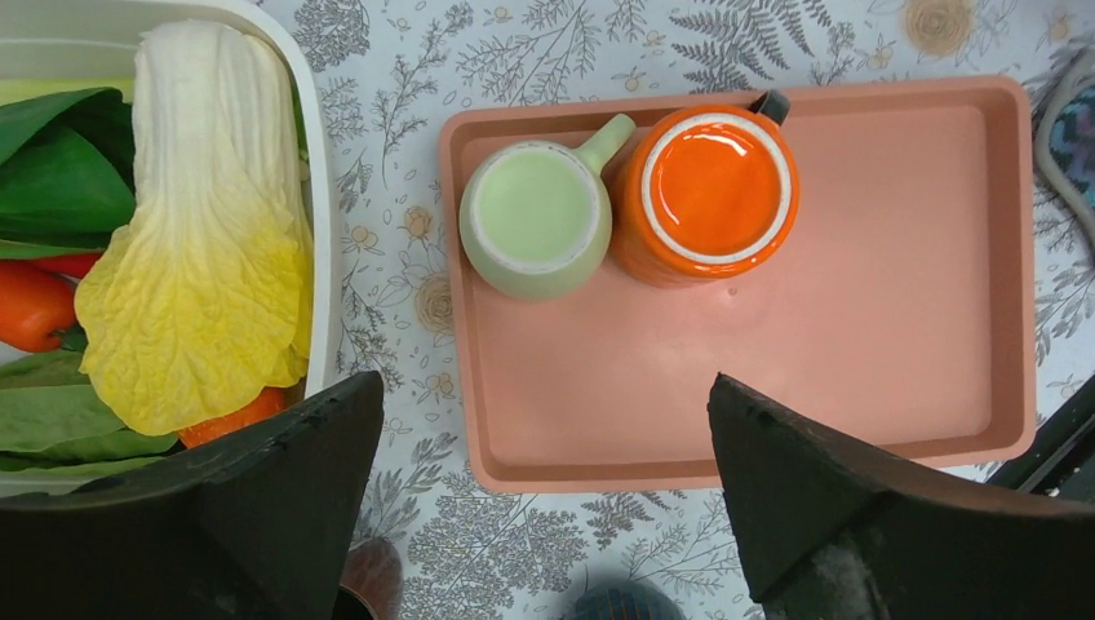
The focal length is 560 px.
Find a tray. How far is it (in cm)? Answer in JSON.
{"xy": [904, 323], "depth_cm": 34.4}
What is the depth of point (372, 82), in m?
0.359
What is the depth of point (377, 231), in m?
0.361
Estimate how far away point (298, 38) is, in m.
0.359
